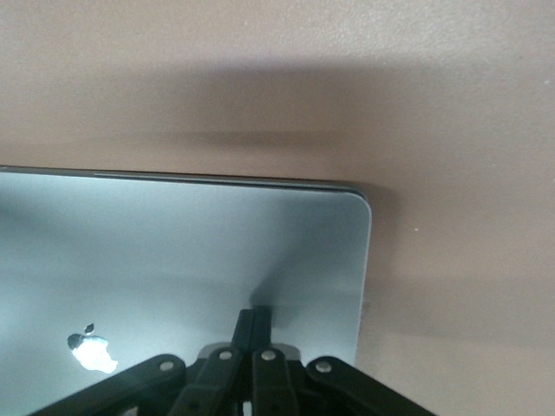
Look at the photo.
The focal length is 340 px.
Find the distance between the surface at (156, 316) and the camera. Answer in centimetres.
17.8 cm.

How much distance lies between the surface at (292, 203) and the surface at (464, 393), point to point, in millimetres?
140 mm.

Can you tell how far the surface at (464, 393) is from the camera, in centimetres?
17.5 cm.

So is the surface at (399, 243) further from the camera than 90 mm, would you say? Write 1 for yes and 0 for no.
1

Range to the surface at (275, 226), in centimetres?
14.5 cm.

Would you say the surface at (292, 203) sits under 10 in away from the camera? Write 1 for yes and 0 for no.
1

